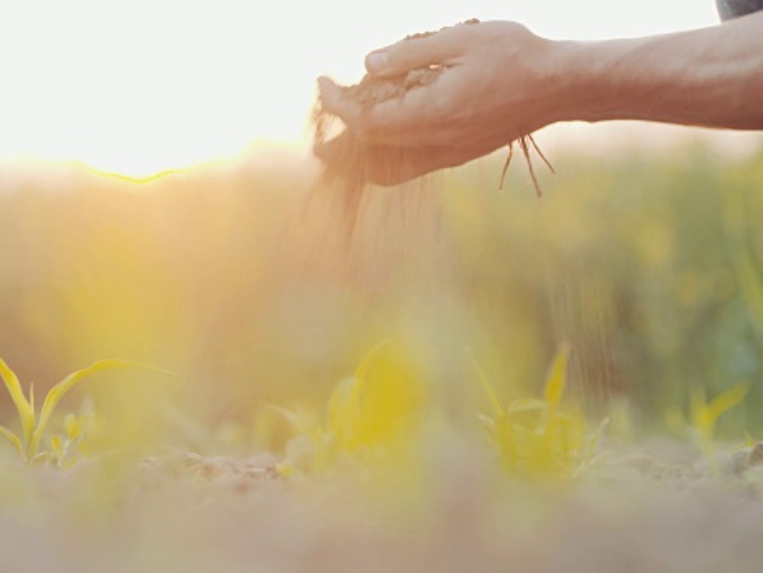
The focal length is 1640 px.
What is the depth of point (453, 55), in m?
1.223
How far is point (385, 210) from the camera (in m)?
1.273
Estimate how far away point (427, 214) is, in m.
1.283
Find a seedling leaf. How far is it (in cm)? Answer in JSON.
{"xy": [67, 387], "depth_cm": 110.3}
